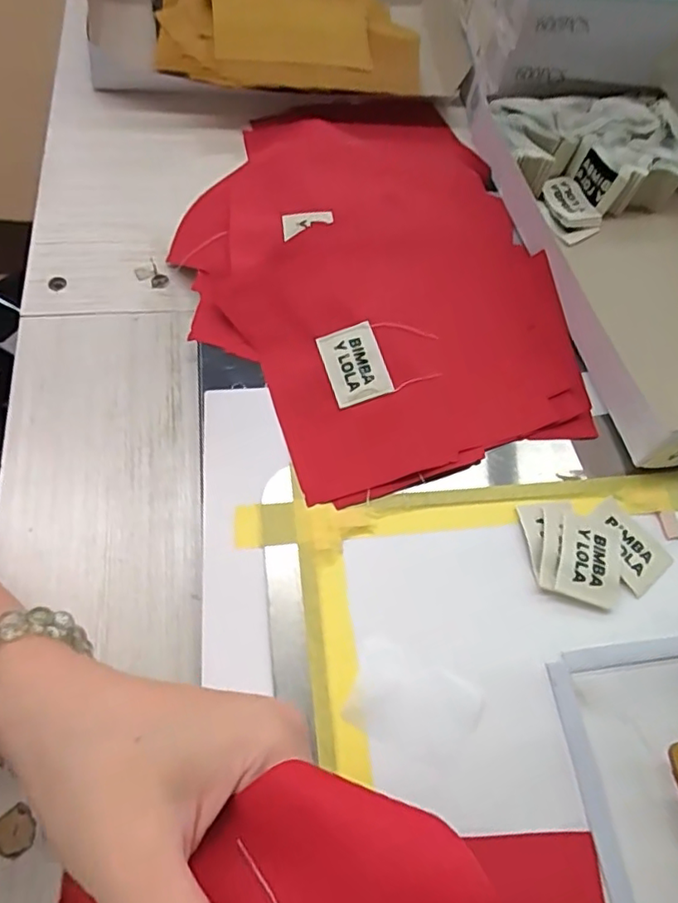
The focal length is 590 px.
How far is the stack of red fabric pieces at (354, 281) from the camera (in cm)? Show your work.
Edge pixels: (310, 110), (416, 483)
Actual size: about 26.6 cm
Size in the image = sqrt((416 - 310)^2 + (483 - 110)^2) = 388 px
Distance from the camera = focal length * actual size / size in the image = 590 * 26.6 / 388 = 40.4 cm
